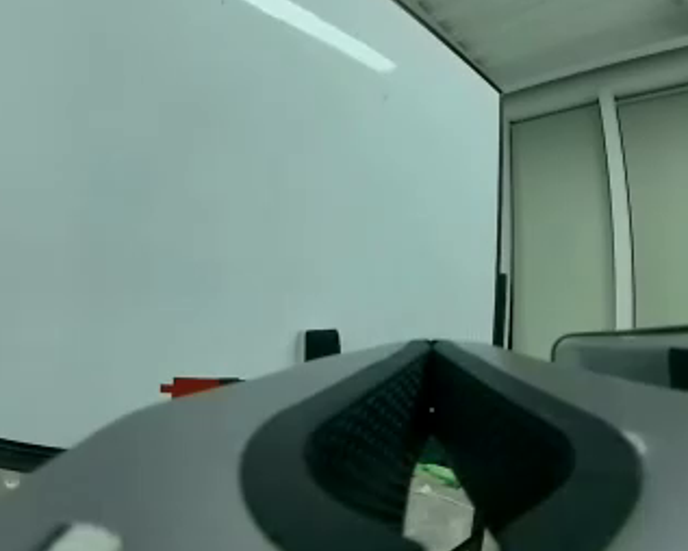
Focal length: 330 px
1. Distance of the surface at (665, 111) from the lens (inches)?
44.9 in
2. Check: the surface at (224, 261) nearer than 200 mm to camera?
no
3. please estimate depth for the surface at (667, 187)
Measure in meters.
1.176 m
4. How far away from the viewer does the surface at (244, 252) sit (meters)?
0.410 m
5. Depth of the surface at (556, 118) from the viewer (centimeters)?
168.9 cm
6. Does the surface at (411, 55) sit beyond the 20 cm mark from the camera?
yes
